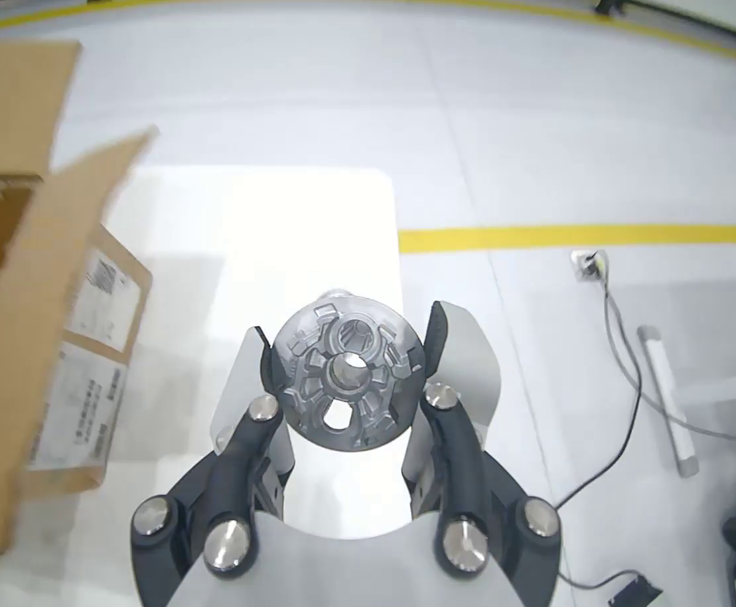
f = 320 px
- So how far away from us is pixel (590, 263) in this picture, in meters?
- Roughly 1.17 m from the viewpoint.
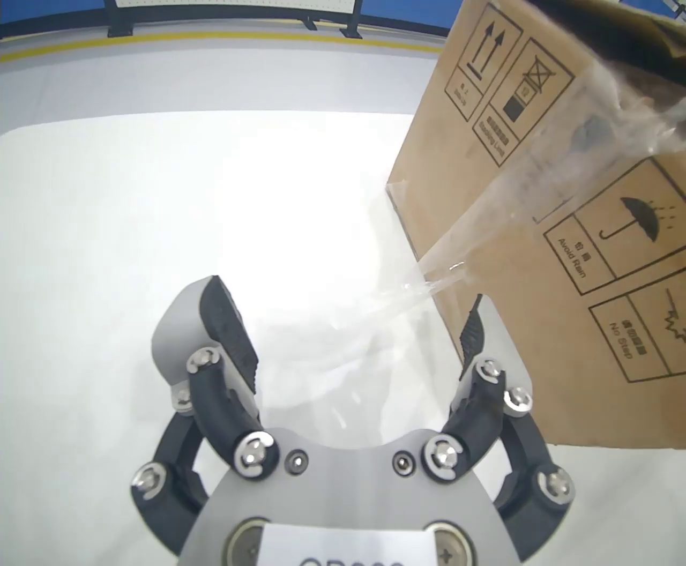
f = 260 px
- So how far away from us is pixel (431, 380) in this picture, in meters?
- Roughly 0.18 m from the viewpoint.
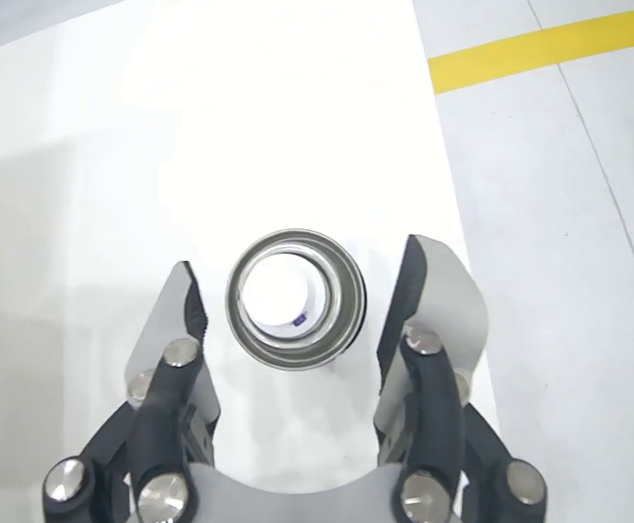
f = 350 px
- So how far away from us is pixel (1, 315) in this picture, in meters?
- Roughly 0.24 m from the viewpoint.
